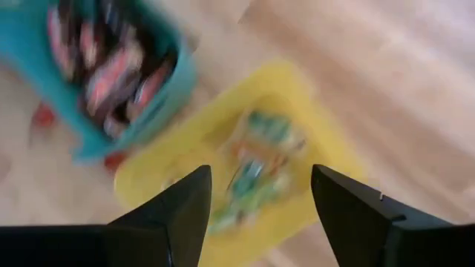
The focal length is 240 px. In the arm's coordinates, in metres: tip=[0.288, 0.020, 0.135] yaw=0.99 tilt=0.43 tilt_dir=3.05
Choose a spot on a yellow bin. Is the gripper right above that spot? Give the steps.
Yellow bin: at (271, 92)
Going straight down, the gripper lands at: (281, 154)
Gap right in the image: about -0.010 m
Gap up in the image: about 0.065 m
Image right, in the arm's axes = (cos(yaw), sin(yaw)) = (cos(0.99), sin(0.99)) = (0.549, 0.836)
Image up, in the arm's axes = (-sin(yaw), cos(yaw)) = (-0.836, 0.549)
Move = gap right * image right + gap up * image up = -0.010 * (0.549, 0.836) + 0.065 * (-0.836, 0.549) = (-0.060, 0.027) m
Target = tip + move = (0.288, 0.020) + (-0.060, 0.027) = (0.228, 0.047) m
Length of the move = sqrt((-0.060)^2 + 0.027^2) = 0.066 m
Lined up (within 0.02 m)? 0.066 >= 0.02, so no
